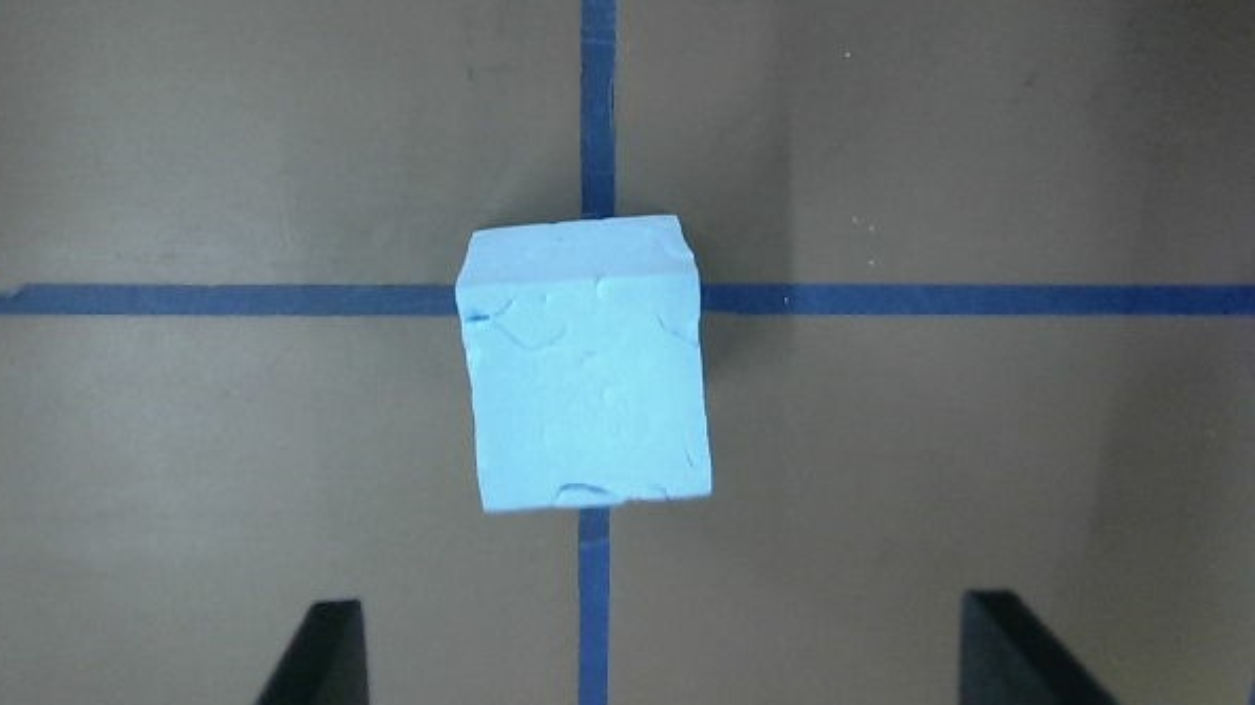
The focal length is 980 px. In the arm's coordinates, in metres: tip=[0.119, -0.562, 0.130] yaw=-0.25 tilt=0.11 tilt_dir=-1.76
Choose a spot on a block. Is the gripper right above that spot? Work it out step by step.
Block: at (576, 311)
Spot straight below the gripper: (629, 420)
Offset right in the picture ≈ -0.013 m
Offset up in the picture ≈ 0.029 m
Picture right, in the arm's axes = (cos(yaw), sin(yaw)) = (cos(-0.25), sin(-0.25)) = (0.969, -0.247)
Picture up, in the arm's axes = (-sin(yaw), cos(yaw)) = (0.247, 0.969)
Move = offset right × picture right + offset up × picture up = -0.013 × (0.969, -0.247) + 0.029 × (0.247, 0.969) = (-0.005, 0.031) m
Target = tip + move = (0.119, -0.562) + (-0.005, 0.031) = (0.114, -0.531) m
Distance to move = √((-0.005)² + 0.031²) = 0.031 m
Lined up (within 0.02 m)? 0.031 ≥ 0.02, so no
